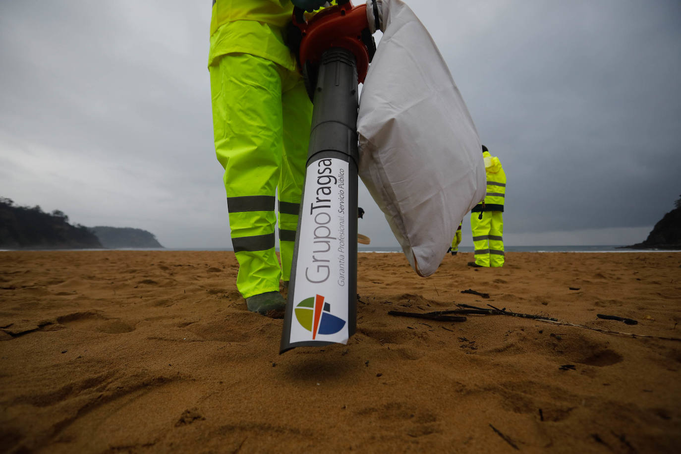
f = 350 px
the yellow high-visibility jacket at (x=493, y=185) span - 63 cm
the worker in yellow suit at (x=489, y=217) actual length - 139 cm
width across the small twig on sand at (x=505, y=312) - 3 cm
